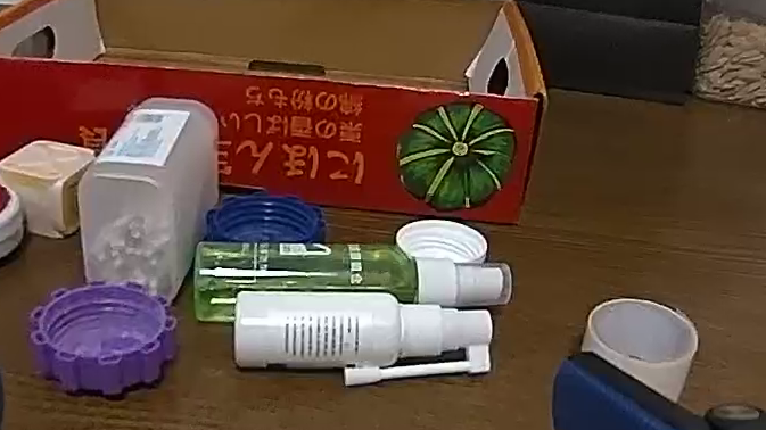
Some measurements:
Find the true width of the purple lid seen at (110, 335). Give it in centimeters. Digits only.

5.4

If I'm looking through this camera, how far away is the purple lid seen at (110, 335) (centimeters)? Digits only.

30.3

